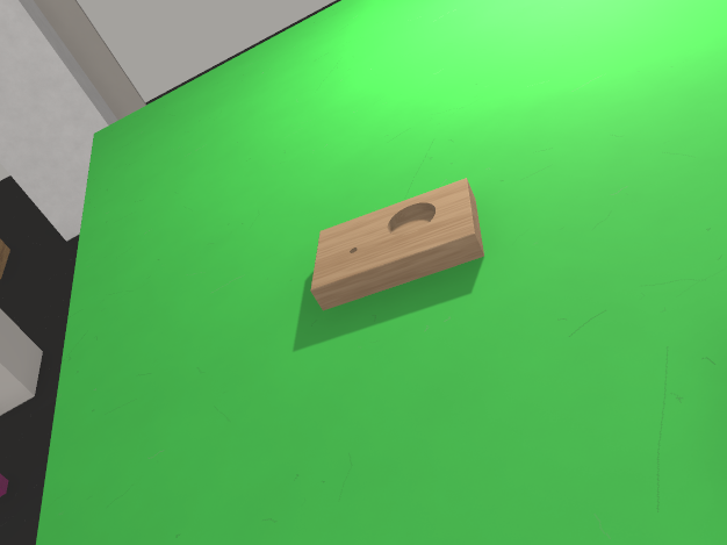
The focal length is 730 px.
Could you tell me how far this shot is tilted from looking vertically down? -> Approx. 58 deg
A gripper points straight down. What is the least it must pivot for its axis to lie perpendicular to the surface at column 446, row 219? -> Approx. 0 deg
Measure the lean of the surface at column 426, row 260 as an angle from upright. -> Approx. 0 deg
